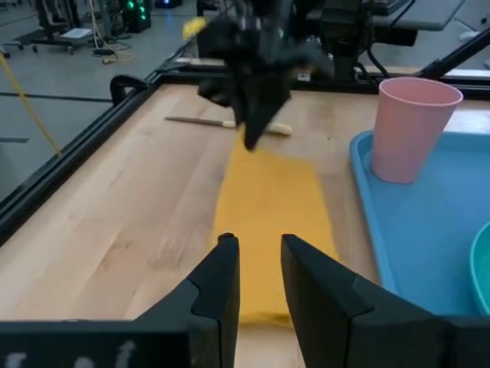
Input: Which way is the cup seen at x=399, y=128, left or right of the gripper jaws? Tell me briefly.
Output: The lateral correction needed for the cup seen at x=399, y=128 is to the right.
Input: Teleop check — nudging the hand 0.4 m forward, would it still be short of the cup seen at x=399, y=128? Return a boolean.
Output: false
